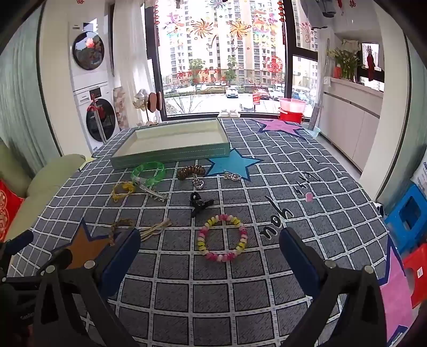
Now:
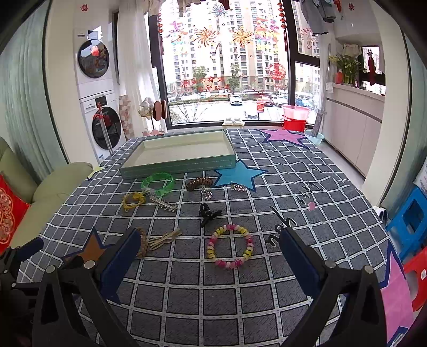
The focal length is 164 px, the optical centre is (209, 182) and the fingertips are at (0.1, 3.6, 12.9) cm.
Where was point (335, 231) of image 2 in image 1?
[334, 224]
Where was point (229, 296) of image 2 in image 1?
[221, 292]
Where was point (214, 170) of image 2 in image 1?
[207, 158]
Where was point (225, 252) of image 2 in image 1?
[217, 245]
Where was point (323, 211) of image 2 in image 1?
[321, 202]
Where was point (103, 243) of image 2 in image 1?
[92, 235]
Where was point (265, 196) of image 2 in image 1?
[260, 185]
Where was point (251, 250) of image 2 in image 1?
[244, 243]
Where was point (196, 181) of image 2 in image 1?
[187, 169]
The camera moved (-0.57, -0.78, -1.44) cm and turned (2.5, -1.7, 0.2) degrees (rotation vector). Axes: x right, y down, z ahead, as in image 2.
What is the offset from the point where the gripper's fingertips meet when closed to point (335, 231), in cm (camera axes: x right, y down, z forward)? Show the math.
In image 1: (334, 224)
Lens distortion: too large to triangulate
Estimated depth ≈ 20.0 cm
Right of the camera ≈ 20.7 cm
Down from the camera ≈ 8.1 cm
Offset = (right, down, depth) - fingertips = (20.7, 8.1, 20.0) - (0.1, 3.6, 12.9) = (20.6, 4.5, 7.1) cm
Between the fingers? no
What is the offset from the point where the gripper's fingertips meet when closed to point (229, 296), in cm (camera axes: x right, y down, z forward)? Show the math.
In image 1: (221, 292)
Lens distortion: too large to triangulate
Estimated depth ≈ 15.4 cm
Right of the camera ≈ 2.3 cm
Down from the camera ≈ 13.1 cm
Offset = (right, down, depth) - fingertips = (2.3, 13.1, 15.4) - (0.1, 3.6, 12.9) = (2.2, 9.5, 2.5) cm
Between the fingers? no
